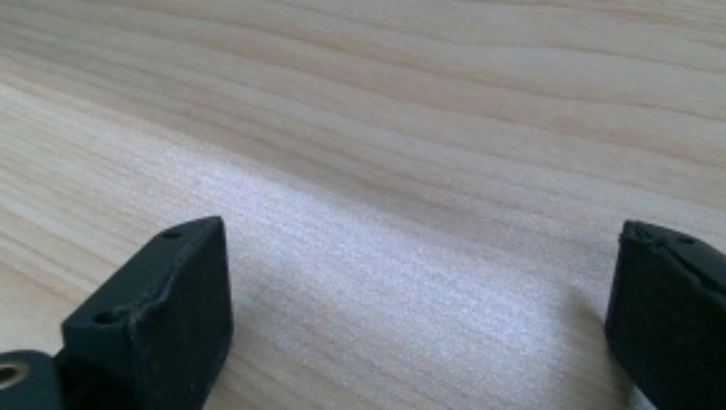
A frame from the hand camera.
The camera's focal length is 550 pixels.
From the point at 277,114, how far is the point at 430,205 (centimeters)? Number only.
4.3
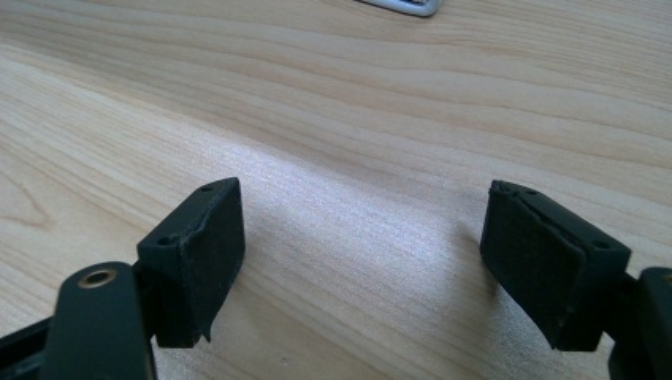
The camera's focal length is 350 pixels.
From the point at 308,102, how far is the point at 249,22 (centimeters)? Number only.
5.4
